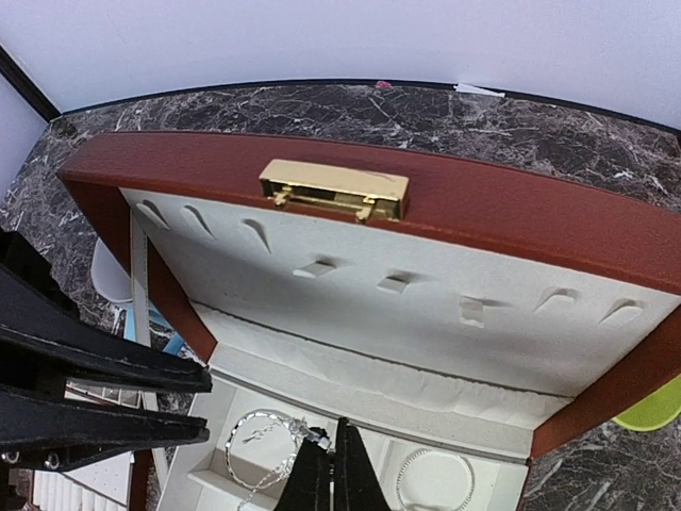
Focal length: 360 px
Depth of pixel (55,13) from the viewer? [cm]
37.8
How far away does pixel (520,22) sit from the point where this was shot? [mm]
306
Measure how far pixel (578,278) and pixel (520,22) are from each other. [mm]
367
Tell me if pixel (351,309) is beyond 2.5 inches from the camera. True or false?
true
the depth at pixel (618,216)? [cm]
6.8
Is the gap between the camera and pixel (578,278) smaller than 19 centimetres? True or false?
true
